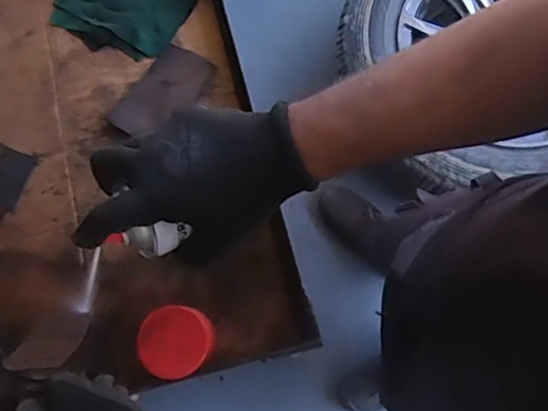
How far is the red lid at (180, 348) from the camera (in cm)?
54.5
